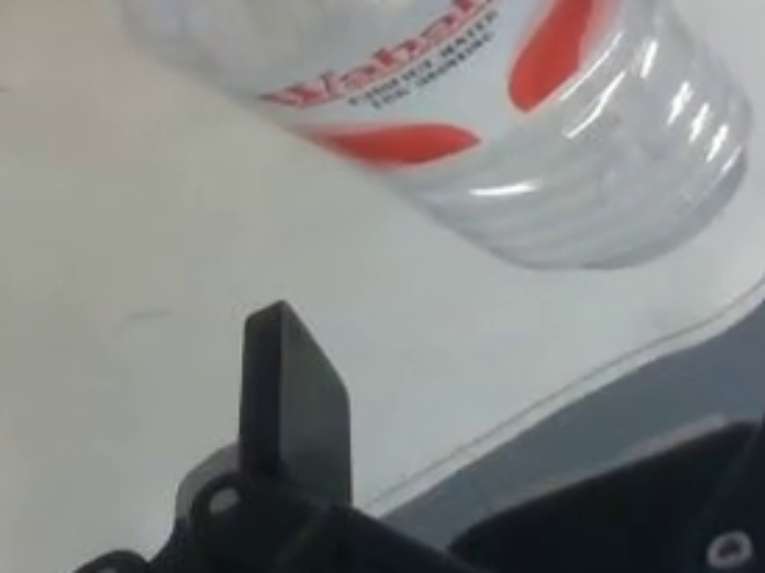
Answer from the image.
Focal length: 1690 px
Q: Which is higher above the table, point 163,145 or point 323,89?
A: point 323,89
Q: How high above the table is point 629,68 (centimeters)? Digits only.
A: 6.1
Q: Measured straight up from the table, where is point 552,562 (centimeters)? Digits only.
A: 14.2
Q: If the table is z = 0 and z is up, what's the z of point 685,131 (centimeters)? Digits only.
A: 6.0
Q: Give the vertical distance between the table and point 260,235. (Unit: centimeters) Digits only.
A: 0.0
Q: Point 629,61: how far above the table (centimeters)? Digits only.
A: 6.1
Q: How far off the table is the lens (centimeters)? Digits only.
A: 17.1
